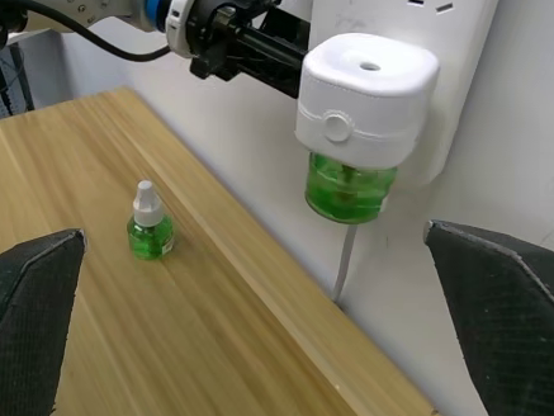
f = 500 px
Not the pixel distance, the real one: how far is the heater near 368,97 from the spare bottle near 148,227? Tell me briefly. Answer: Close to 10.8 inches.
Checking: how far is the heater near 368,97 from my camera right now? Tell me briefly. Answer: The depth is 8.4 inches.
Wider than 2 inches? I mean the spare bottle near 148,227. Answer yes or no. Answer: No
